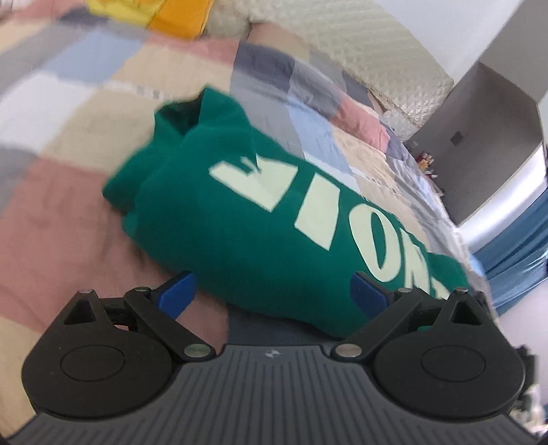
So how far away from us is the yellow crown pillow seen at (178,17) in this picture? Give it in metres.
0.578

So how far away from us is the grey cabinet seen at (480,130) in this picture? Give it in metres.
1.192

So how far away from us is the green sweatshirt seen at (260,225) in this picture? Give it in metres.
0.179

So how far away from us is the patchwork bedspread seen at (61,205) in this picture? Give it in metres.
0.188

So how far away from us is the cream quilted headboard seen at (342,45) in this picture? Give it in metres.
0.872

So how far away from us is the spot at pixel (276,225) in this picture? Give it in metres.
0.184

